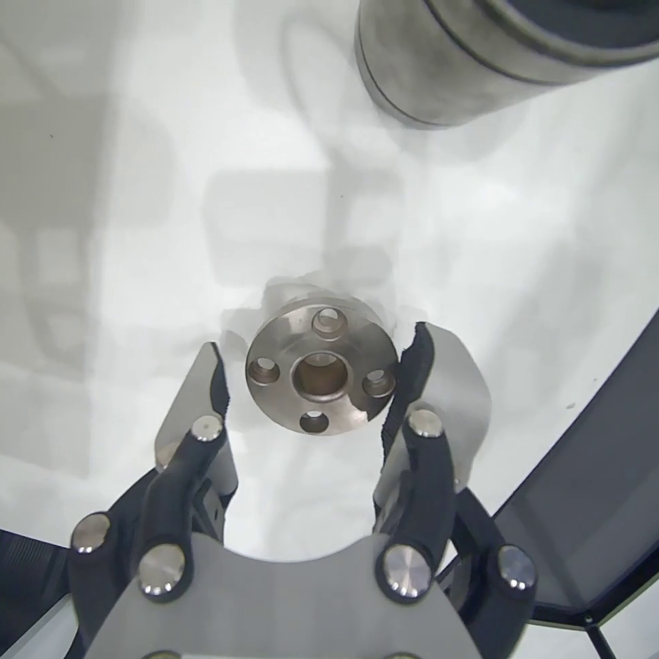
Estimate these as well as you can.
Toward the metal cylinder, the small round metal flange must move in the image in this vertical direction: up.
Horizontally in the image, the metal cylinder is, relative to the small round metal flange, to the right.
toward the metal cylinder, the camera-relative depth direction for the small round metal flange: closer
